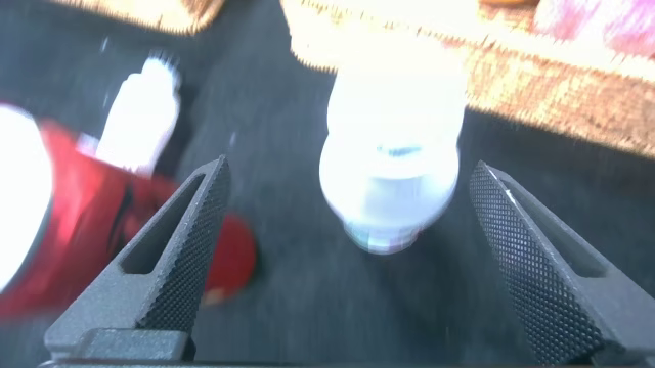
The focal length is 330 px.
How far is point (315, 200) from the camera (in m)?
0.221
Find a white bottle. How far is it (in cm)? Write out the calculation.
Pixel: (144, 111)
Opposite edges: (113, 103), (174, 124)
Apparent span = sqrt((174 - 113)^2 + (124 - 103)^2) = 65 px
Real span ≈ 4.3 cm
Depth = focal length * real span / apparent span = 330 * 4.3 / 65 = 21.8 cm
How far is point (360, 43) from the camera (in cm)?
20.6
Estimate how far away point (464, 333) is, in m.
0.187
